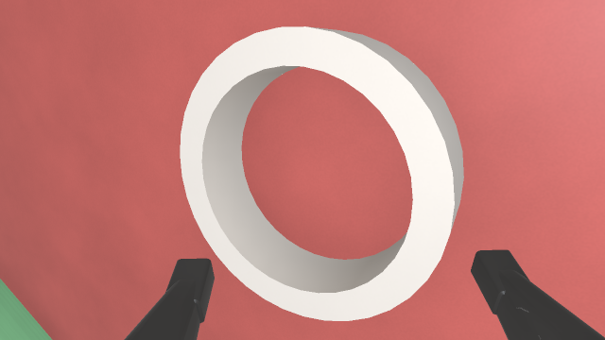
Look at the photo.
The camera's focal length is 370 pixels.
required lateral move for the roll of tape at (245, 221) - Left
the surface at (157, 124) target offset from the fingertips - 0.078 m left, 0.001 m up, 0.089 m forward
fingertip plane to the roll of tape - 0.046 m
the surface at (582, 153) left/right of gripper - Right
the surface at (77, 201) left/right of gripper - Left
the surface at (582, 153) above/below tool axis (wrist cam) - 0.026 m up
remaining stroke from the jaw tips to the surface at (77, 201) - 0.112 m
